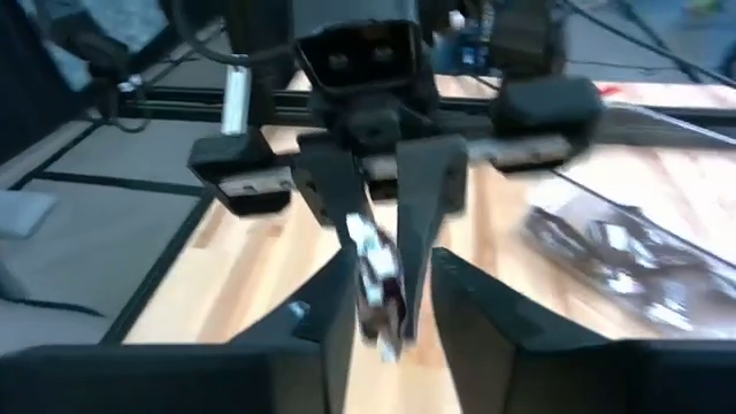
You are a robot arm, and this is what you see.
What is the Euclidean distance between the surface at x=38, y=82 and the surface at x=685, y=308?
Options: 1.77 meters | 2.80 meters
2.80 meters
What is the Euclidean distance between the surface at x=101, y=127 and the surface at x=250, y=99?
Options: 21.69 meters | 2.31 meters | 10.27 meters | 4.87 meters
2.31 meters
What is the Euclidean distance between the surface at x=159, y=194 and the surface at x=339, y=213?
Options: 4.07 meters | 1.89 meters | 0.88 meters
1.89 meters
Say whether the surface at x=685, y=308 is located less than 0.14 meters from the camera that shot this.
Options: Yes | No
No
So how far away from us is the surface at x=339, y=213 in this picture?
Options: 0.42 meters | 0.16 meters | 0.26 meters
0.16 meters
Depth difference? the surface at x=159, y=194 vs. the surface at x=250, y=99.
Options: 0.43 meters | 2.16 meters | 0.73 meters | 1.26 meters
1.26 meters
Looking at this photo, what's the depth of the surface at x=160, y=22?
Options: 1.29 meters | 2.82 meters | 6.16 meters
2.82 meters
